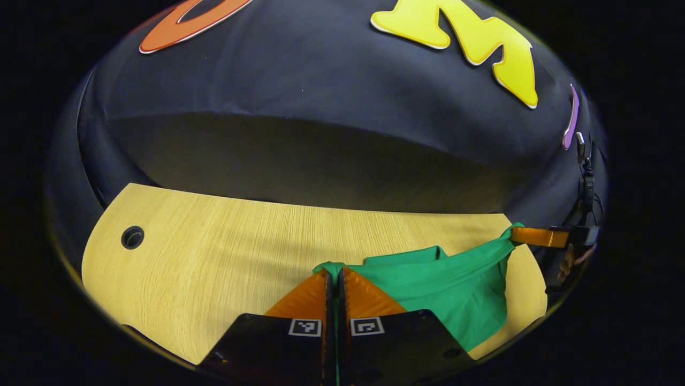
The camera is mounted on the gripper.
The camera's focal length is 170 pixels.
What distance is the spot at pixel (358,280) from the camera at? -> 4.6 in.
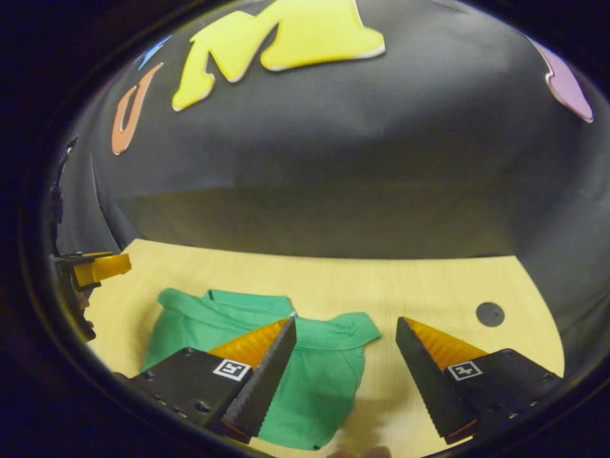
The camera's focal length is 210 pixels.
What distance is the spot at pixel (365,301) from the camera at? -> 10.8 in.
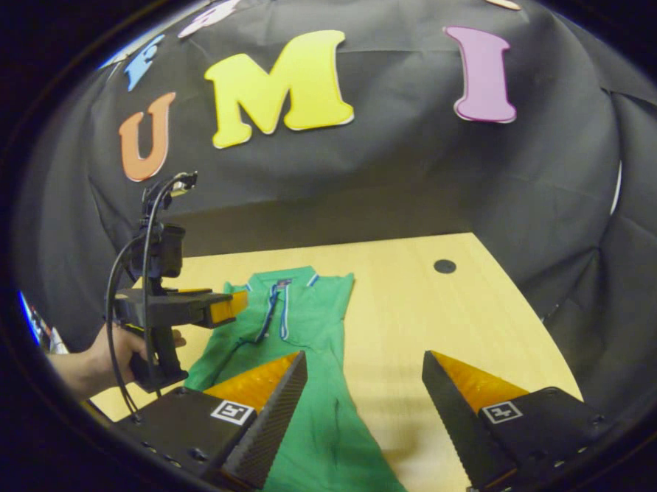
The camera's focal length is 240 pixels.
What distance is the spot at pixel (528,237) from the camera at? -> 18.9 in.
